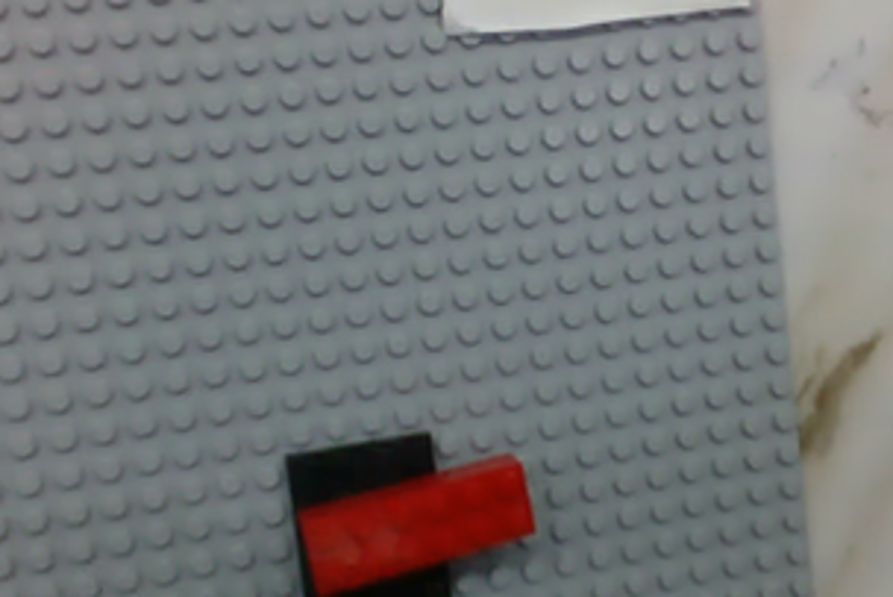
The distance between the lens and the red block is 28 centimeters.
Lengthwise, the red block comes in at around 5 centimeters.
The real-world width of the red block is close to 2 centimeters.
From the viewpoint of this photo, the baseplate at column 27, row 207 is 27 centimeters away.
